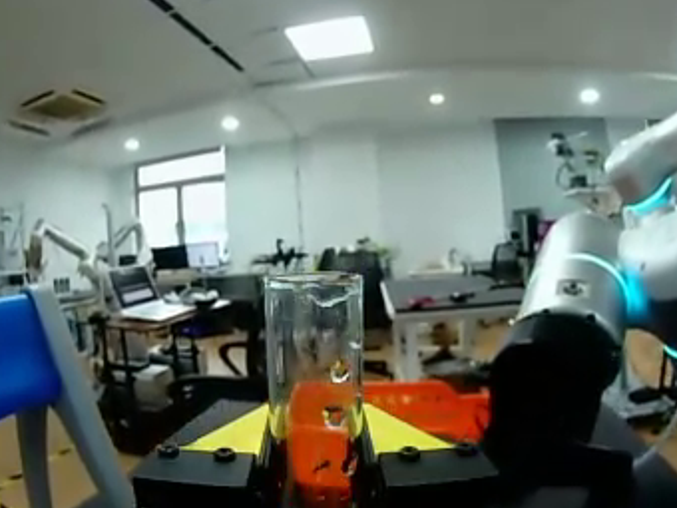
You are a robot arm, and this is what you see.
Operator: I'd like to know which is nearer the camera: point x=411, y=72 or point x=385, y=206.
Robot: point x=411, y=72
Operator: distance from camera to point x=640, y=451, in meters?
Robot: 0.4
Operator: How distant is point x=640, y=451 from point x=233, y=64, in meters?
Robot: 3.7
